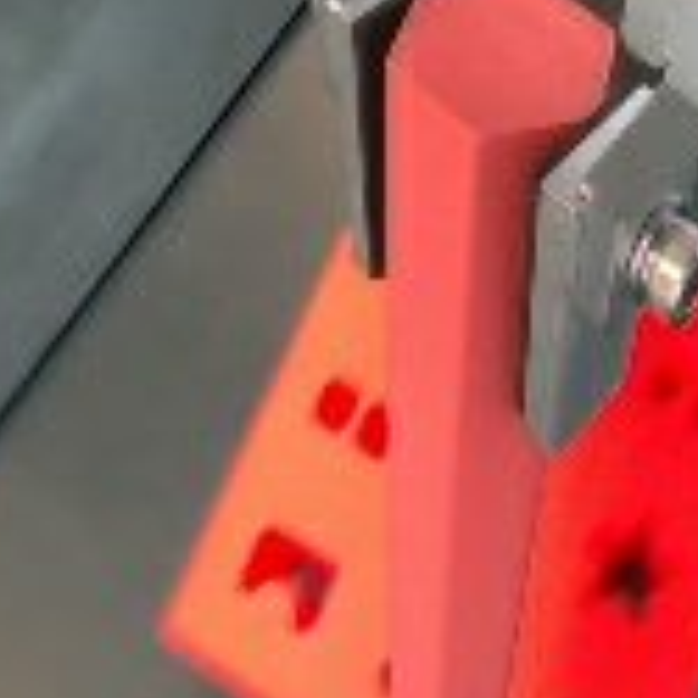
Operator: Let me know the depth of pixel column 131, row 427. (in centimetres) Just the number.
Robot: 52.0
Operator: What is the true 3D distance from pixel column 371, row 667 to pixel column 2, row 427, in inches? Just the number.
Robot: 10.9
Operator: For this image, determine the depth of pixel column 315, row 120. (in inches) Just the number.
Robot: 22.1
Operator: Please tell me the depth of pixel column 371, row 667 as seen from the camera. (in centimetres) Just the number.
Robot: 38.4
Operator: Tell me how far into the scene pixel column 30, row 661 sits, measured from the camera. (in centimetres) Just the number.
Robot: 48.7
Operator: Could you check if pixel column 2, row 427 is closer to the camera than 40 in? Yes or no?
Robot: yes
